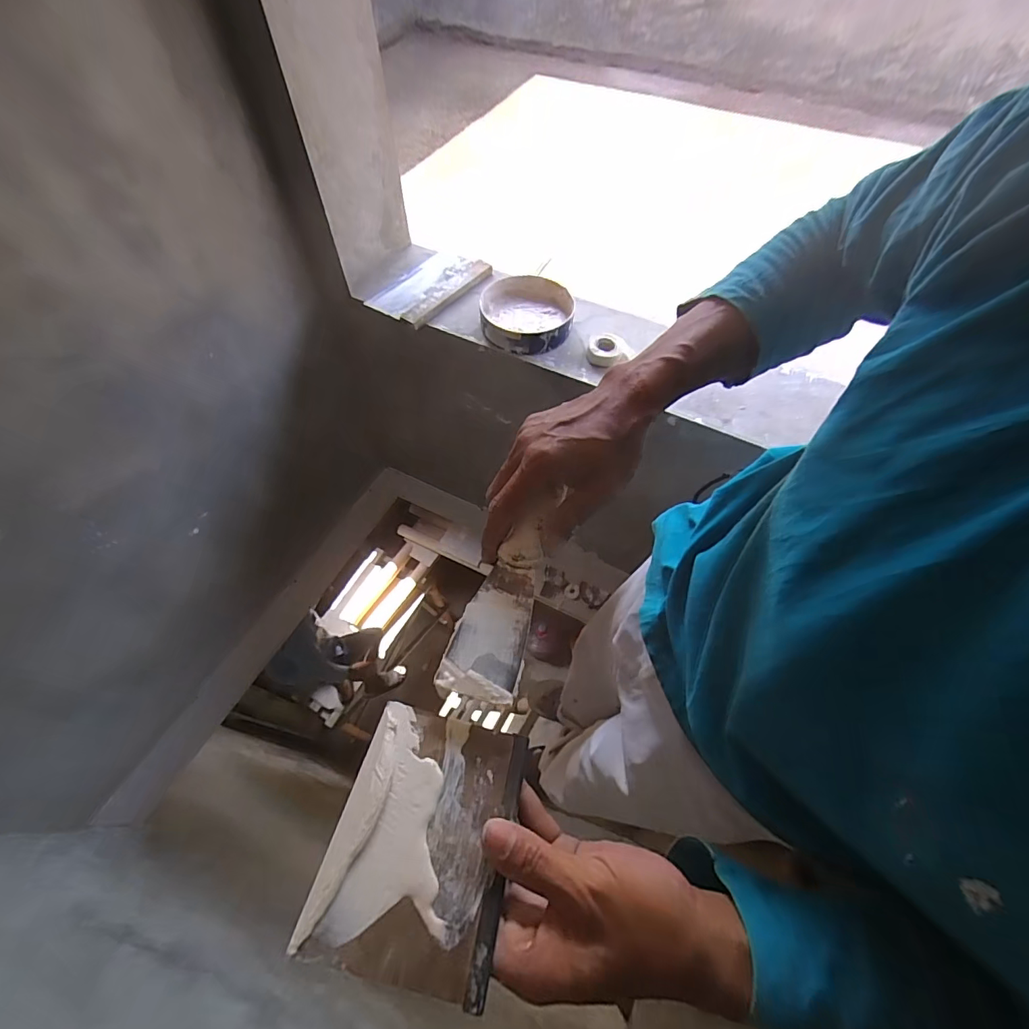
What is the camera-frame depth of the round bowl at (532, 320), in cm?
73.8
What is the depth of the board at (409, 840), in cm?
24.8
